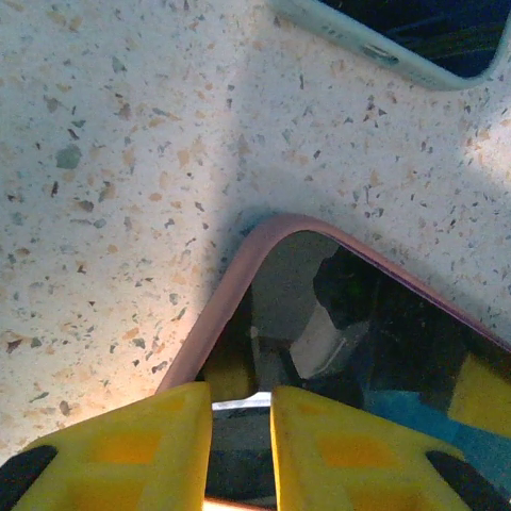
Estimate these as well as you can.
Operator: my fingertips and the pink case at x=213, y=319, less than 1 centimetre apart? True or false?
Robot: false
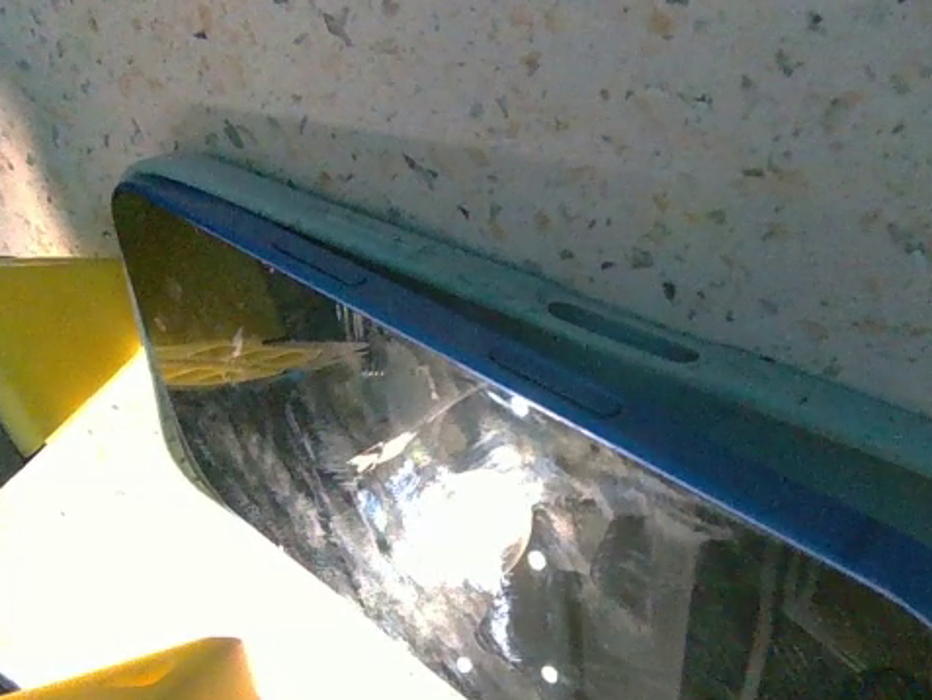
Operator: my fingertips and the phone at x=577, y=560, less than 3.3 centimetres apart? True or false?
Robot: true
